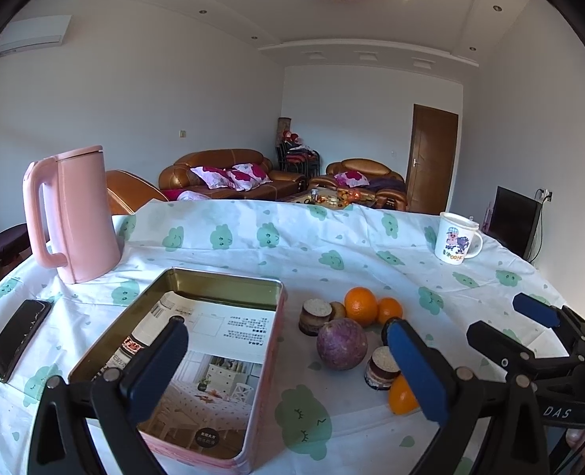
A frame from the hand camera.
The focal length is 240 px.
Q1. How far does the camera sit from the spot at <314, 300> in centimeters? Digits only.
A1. 26

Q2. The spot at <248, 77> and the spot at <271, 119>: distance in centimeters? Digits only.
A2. 106

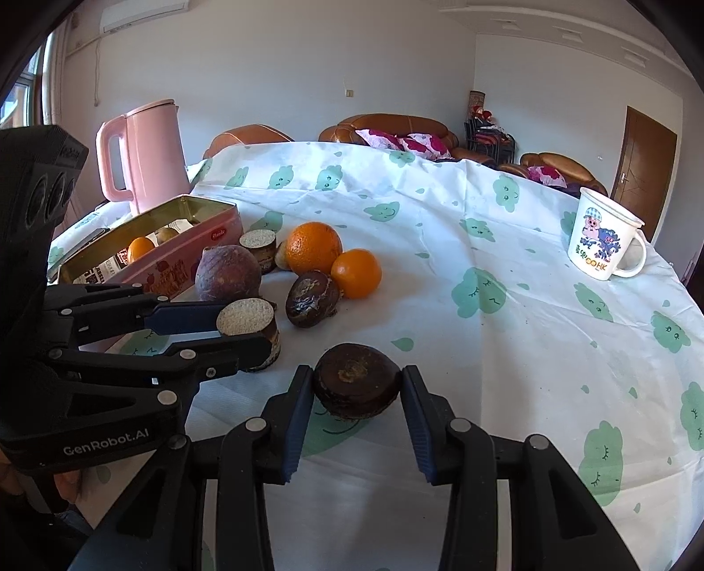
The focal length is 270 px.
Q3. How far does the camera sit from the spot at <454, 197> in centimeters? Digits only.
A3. 37

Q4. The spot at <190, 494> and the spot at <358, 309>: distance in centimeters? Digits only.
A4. 16

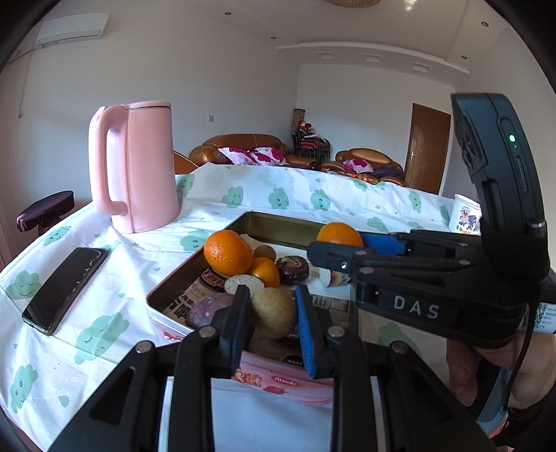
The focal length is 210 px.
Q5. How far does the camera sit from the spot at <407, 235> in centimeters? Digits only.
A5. 14

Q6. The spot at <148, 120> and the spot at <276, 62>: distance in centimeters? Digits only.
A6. 436

